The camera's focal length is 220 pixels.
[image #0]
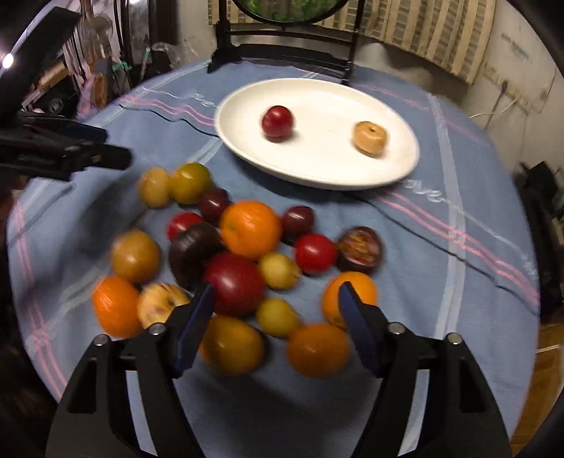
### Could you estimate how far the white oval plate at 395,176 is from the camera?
0.179 m.

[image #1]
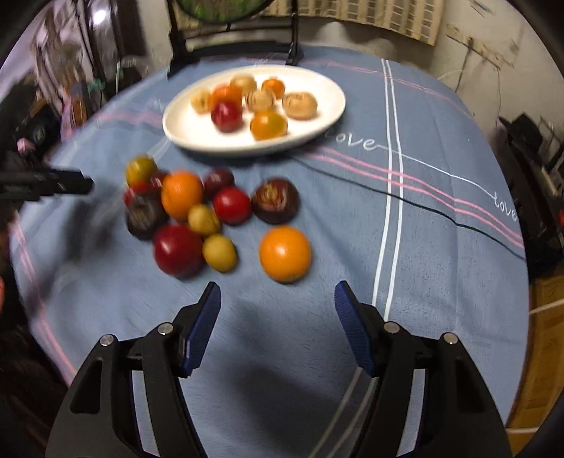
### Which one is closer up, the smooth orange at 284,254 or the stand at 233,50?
The smooth orange.

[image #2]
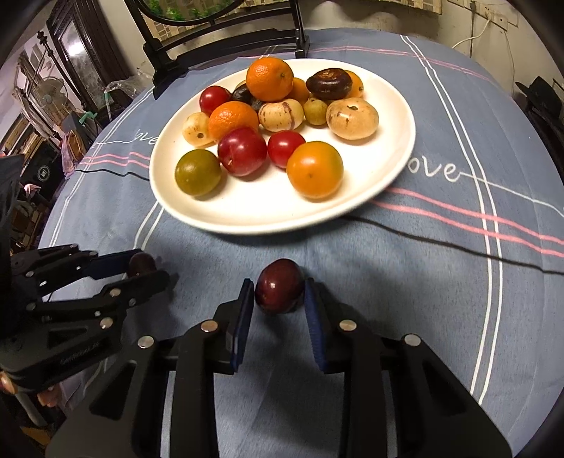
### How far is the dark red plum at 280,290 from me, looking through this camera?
0.110 m.

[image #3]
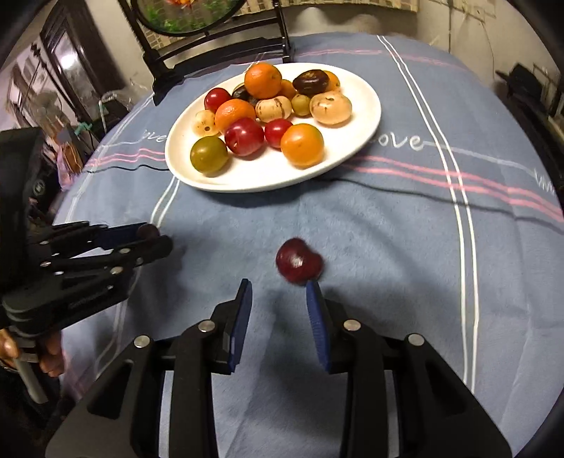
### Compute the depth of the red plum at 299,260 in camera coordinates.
0.137 m.

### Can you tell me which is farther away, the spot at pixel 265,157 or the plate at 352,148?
The spot at pixel 265,157.

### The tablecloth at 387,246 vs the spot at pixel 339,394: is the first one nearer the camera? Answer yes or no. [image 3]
No.

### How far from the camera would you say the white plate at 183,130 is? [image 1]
0.254 m.

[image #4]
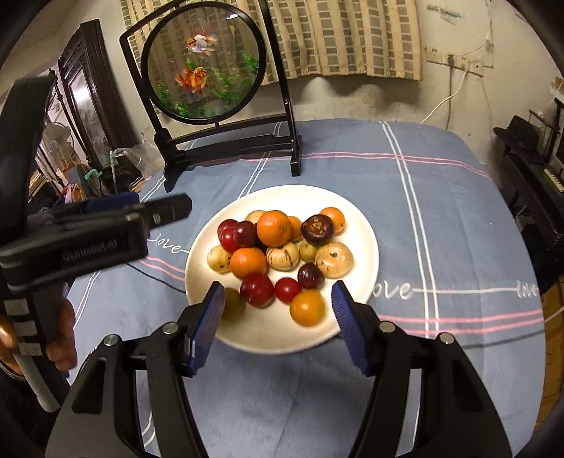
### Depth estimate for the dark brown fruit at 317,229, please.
0.255 m.

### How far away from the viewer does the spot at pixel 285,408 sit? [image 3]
0.108 m.

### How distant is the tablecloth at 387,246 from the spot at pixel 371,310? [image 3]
0.048 m.

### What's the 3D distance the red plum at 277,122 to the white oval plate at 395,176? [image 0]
0.134 m.

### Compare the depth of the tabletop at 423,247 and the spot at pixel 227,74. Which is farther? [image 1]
The spot at pixel 227,74.

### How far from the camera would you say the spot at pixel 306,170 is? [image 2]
0.131 m.

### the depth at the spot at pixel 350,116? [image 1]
0.264 m.

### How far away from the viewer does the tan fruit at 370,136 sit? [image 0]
0.215 m.

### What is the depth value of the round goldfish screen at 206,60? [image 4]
0.322 m.

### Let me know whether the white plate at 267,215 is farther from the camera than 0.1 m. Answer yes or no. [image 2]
Yes.

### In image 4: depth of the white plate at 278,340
0.213 m.

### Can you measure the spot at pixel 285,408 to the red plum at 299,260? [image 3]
0.104 m.

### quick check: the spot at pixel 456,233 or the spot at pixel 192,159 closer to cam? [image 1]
The spot at pixel 456,233.

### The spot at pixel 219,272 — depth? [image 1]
0.165 m.

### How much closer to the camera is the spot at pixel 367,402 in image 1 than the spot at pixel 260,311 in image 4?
0.144 m.

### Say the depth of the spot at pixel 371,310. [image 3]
0.128 m.

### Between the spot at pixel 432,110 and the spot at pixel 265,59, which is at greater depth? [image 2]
The spot at pixel 432,110.

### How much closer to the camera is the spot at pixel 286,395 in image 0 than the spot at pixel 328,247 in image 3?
0.047 m.

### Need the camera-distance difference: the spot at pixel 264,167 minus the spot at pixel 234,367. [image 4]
0.264 m.

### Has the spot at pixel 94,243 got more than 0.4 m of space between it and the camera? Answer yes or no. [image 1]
No.

